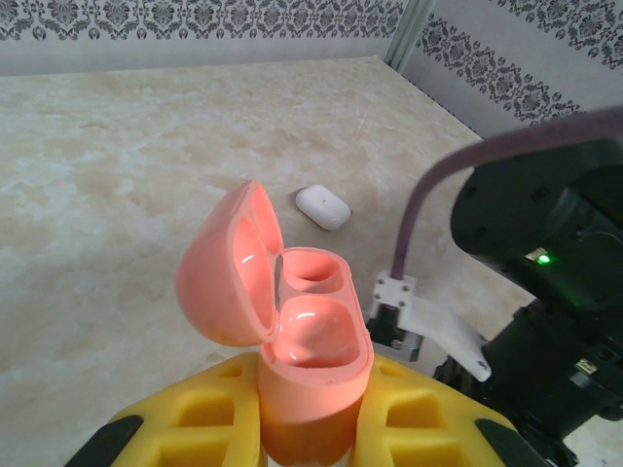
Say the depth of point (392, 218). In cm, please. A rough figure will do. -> Close to 47 centimetres.
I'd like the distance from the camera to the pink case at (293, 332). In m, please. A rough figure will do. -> Somewhere near 0.08 metres.
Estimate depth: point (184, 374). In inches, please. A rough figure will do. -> 11 inches or so.
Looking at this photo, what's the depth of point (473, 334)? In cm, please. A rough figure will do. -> I'd say 23 centimetres.
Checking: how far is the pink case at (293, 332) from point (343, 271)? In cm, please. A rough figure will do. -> approx 3 centimetres
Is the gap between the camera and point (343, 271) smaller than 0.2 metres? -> yes
